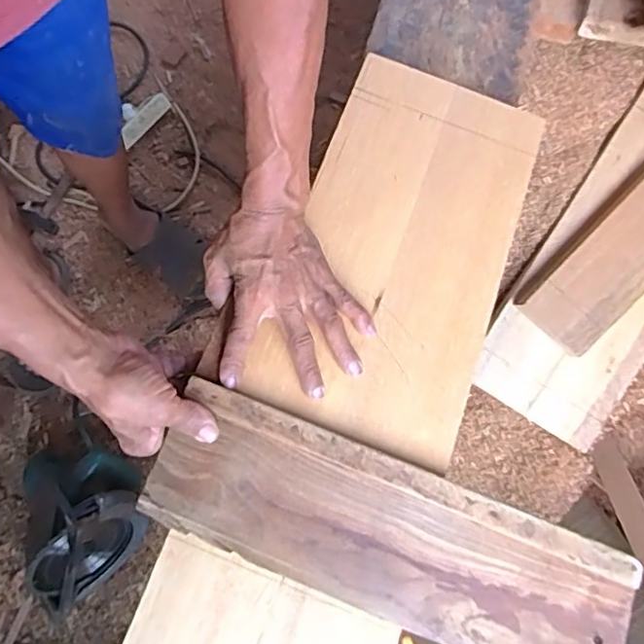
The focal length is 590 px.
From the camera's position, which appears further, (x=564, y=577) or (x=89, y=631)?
(x=89, y=631)

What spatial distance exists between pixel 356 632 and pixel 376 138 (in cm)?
44.6

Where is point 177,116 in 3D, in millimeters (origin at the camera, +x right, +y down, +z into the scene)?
(-327, -463, 1257)

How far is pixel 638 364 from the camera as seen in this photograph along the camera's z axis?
878mm

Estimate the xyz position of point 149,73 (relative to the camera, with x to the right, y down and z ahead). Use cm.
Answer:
(-40.0, -57.3, 127.8)

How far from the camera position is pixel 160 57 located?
4.224ft

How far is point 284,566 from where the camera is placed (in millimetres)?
482

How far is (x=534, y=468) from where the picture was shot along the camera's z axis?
910 millimetres

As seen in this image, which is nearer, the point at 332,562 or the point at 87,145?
the point at 332,562

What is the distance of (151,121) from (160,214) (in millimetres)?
225

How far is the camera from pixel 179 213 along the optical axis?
1213mm

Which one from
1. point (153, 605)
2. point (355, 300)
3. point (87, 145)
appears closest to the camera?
point (153, 605)

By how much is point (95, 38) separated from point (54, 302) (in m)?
0.37

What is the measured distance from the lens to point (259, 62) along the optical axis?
16.59 inches

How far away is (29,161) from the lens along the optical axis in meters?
1.18

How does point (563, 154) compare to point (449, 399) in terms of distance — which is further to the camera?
point (563, 154)

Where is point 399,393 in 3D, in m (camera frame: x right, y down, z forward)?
(0.066, 0.062, 0.536)

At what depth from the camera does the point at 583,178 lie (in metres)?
0.88

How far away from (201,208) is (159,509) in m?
0.86

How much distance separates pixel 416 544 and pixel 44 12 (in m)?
0.62

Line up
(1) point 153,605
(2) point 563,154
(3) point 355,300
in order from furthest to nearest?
(2) point 563,154, (3) point 355,300, (1) point 153,605

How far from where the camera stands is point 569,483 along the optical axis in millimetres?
898

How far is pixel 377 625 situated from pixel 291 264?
299 mm
